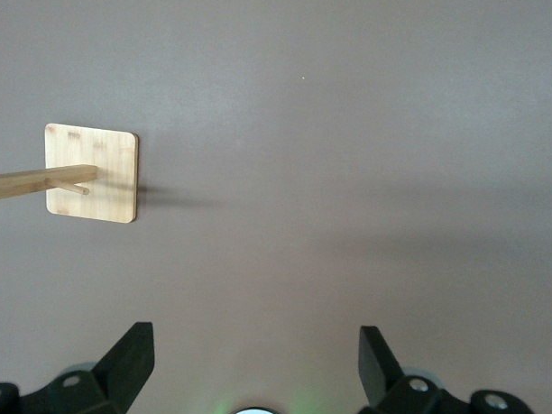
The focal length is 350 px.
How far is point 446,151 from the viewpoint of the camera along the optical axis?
581mm

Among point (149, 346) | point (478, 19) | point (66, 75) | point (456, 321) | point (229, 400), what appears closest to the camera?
point (149, 346)

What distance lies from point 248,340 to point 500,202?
51.6cm

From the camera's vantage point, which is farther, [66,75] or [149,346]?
[66,75]

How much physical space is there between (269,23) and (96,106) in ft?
1.06

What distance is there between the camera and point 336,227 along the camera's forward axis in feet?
2.02

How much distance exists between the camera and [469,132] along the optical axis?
573 millimetres

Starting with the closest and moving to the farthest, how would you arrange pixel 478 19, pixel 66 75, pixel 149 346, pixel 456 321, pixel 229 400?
pixel 149 346, pixel 478 19, pixel 66 75, pixel 456 321, pixel 229 400

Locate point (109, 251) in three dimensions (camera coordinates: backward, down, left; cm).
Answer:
(-64.8, 8.2, 30.9)

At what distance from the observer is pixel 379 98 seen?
0.57 meters

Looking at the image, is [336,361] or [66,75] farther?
[336,361]

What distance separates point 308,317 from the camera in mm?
651

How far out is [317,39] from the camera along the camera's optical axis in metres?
0.56

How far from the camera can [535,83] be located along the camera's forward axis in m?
0.55

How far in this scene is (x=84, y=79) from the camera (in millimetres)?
591

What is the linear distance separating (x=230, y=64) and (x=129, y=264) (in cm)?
40.2

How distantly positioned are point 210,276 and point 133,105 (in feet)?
1.07

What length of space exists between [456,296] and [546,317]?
169 millimetres

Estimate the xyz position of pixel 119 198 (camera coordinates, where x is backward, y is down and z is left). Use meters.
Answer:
(-0.617, -0.014, 0.276)

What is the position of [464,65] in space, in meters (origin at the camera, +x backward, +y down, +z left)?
(-0.554, -0.226, -0.300)

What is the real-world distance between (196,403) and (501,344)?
604 millimetres

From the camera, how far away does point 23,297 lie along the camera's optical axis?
0.68 metres

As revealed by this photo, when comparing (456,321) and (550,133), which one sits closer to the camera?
(550,133)
